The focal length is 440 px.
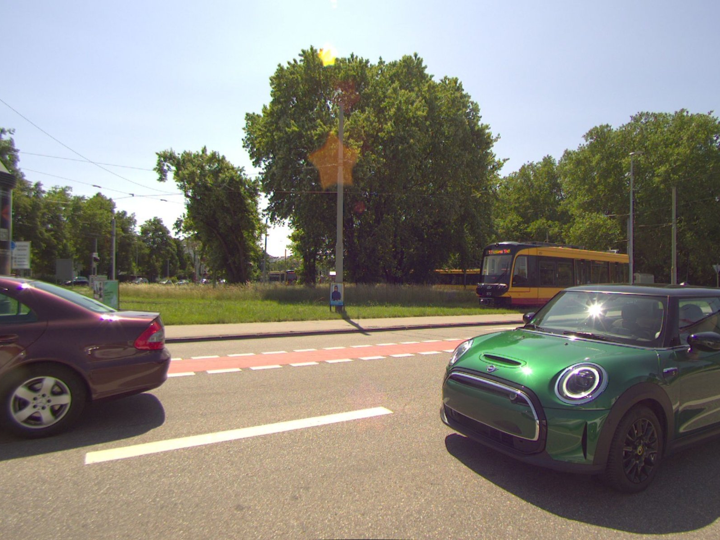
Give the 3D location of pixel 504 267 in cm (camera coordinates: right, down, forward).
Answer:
(721, -13, 2203)

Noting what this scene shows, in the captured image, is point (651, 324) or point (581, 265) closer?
point (651, 324)

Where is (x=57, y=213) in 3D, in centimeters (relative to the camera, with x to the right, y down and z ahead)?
(-5259, -946, 7805)

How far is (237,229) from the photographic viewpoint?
1580 inches

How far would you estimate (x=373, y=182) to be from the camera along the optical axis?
29805 mm

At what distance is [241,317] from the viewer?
1467 centimetres

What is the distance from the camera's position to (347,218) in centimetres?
3671

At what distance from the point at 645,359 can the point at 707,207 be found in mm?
69518

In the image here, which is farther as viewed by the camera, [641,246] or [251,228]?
[641,246]

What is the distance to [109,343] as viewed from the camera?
434 centimetres

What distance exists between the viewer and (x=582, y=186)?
59016 millimetres

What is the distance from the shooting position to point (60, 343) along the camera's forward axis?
13.4 ft

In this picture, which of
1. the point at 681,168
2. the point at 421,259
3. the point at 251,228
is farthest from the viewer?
the point at 681,168

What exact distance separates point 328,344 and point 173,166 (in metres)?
37.0

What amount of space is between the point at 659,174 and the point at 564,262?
31.7m

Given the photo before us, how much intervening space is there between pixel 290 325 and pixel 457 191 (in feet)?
91.0

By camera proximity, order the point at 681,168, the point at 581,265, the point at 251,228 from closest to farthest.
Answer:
1. the point at 581,265
2. the point at 251,228
3. the point at 681,168

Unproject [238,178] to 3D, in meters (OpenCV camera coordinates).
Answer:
(-10.08, -7.26, 36.94)

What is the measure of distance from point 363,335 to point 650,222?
53.3 metres

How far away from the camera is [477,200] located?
4099cm

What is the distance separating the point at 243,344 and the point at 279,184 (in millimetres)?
24701

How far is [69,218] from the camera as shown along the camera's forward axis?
8079 cm

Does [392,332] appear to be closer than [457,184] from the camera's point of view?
Yes
